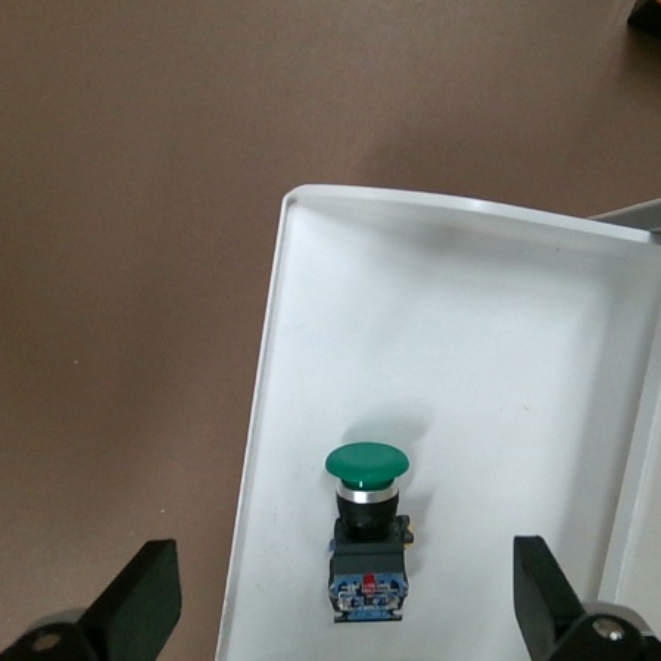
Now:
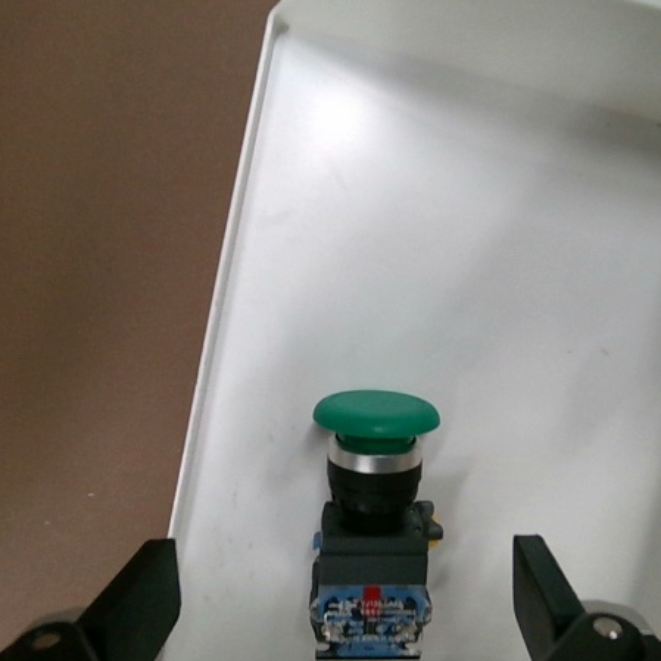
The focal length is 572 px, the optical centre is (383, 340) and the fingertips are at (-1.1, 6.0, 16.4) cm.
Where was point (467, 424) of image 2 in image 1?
[431, 461]
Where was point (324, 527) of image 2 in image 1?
[336, 536]
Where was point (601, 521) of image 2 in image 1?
[529, 523]
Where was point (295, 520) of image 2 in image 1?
[316, 531]
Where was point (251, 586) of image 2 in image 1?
[288, 576]
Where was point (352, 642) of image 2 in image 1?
[357, 610]
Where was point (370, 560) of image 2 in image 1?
[367, 557]
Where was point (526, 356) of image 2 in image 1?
[470, 414]
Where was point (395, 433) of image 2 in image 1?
[379, 478]
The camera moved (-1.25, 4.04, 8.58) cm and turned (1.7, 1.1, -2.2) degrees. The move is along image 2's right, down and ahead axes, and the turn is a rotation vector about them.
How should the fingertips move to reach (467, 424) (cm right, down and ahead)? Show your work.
Same point in image 1: (431, 461)
Lens distortion: small
With the camera's turn undone = (431, 461) rotated by (-1.7, -1.1, 2.2) degrees = (415, 480)
Parallax in y = 480 - 424 = 56 px
Pixels from centre = 480 - 340 = 140 px
Depth = (focal length × move down - pixels from centre × move ahead) / parallax = (572 × 4.04 - 140 × 8.58) / 56 = (2310.88 - 1201.2) / 56 = 1109.68 / 56 = 19.8 cm
Right of the camera = (x - centre x) × depth / focal length = (467 - 383) × 19.8 / 572 = 2.9 cm
Down from the camera = (y - centre y) × depth / focal length = (424 - 340) × 19.8 / 572 = 2.9 cm
Offset = (right, down, depth) - fingertips = (2.9, 2.9, 19.8) - (-1.1, 6.0, 16.4) = (4.0, -3.1, 3.4) cm
Would closing now pinch that exact spot? no
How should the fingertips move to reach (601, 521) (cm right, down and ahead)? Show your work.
Same point in image 1: (529, 523)
Lens distortion: small
With the camera's turn undone = (529, 523) rotated by (-1.7, -1.1, 2.2) degrees = (511, 546)
Parallax in x = 511 - 601 = -90 px
Pixels from centre = 511 - 383 = 128 px
Depth = (focal length × move right - pixels from centre × move ahead) / parallax = (572 × (-1.25) - 128 × 8.58) / (-90) = (-715 - 1098.24) / (-90) = -1813.24 / (-90) = 20.1 cm
Right of the camera = (x - centre x) × depth / focal length = (601 - 383) × 20.1 / 572 = 7.7 cm
Down from the camera = (y - centre y) × depth / focal length = (521 - 340) × 20.1 / 572 = 6.4 cm
Offset = (right, down, depth) - fingertips = (7.7, 6.4, 20.1) - (-1.1, 6.0, 16.4) = (8.8, 0.4, 3.7) cm
Would closing now pinch that exact spot? no
